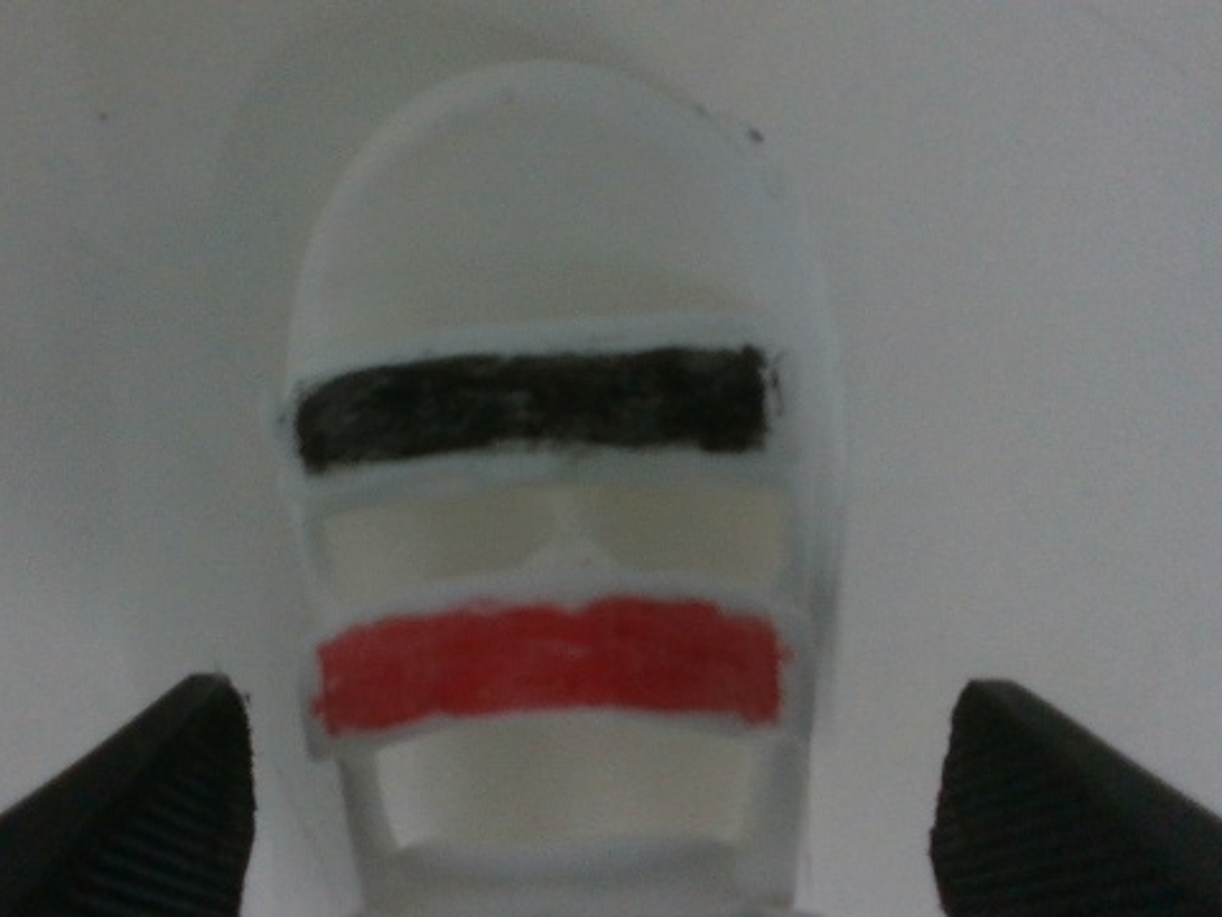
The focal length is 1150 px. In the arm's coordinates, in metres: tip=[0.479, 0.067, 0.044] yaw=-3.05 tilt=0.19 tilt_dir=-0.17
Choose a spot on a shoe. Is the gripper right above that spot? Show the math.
Shoe: at (543, 510)
Spot straight below the gripper: (594, 763)
Offset right in the picture ≈ -0.007 m
Offset up in the picture ≈ 0.026 m
Picture right, in the arm's axes = (cos(yaw), sin(yaw)) = (cos(-3.05), sin(-3.05)) = (-0.996, -0.091)
Picture up, in the arm's axes = (-sin(yaw), cos(yaw)) = (0.091, -0.996)
Move = offset right * picture right + offset up * picture up = -0.007 * (-0.996, -0.091) + 0.026 * (0.091, -0.996) = (0.009, -0.025) m
Target = tip + move = (0.479, 0.067) + (0.009, -0.025) = (0.488, 0.042) m
Distance to move = sqrt(0.009^2 + (-0.025)^2) = 0.027 m
Lined up (within 0.02 m)? 0.027 >= 0.02, so no
